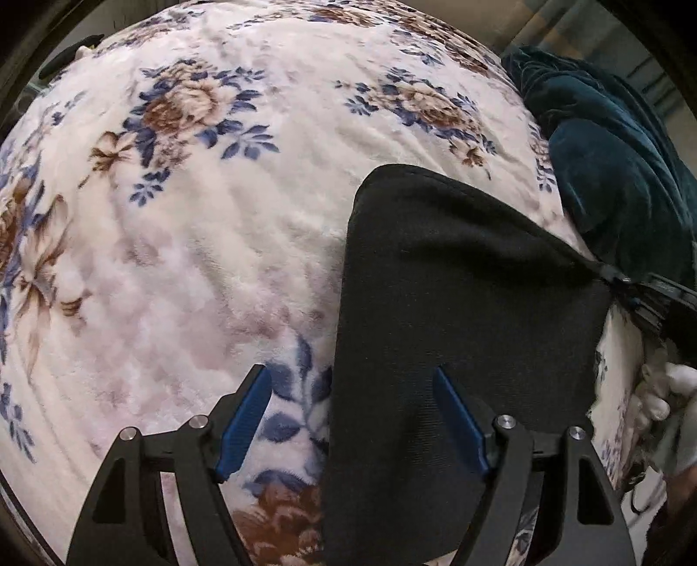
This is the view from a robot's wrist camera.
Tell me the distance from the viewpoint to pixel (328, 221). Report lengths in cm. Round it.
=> 19 centimeters
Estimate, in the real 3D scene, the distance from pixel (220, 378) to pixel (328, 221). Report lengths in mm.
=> 130 millimeters
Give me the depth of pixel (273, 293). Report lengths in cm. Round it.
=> 16 centimeters
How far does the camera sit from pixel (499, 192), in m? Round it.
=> 0.27 meters
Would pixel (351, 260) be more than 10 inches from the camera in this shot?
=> no
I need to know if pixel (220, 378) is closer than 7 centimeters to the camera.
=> no
